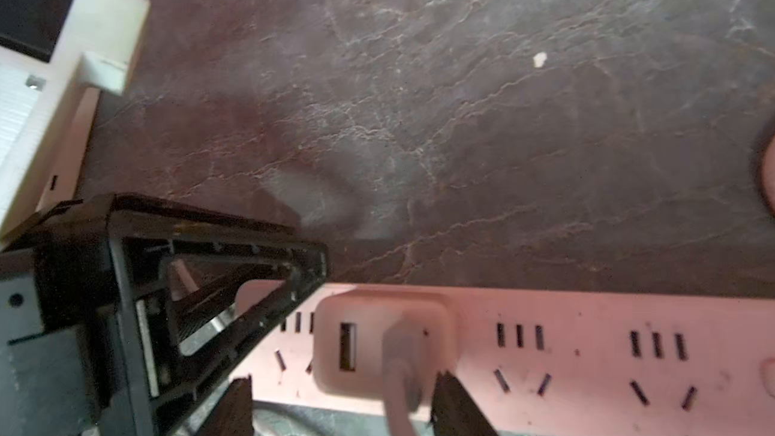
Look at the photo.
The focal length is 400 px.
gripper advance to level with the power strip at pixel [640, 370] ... 28 millimeters.
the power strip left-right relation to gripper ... Right.
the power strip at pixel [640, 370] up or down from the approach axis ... Down.
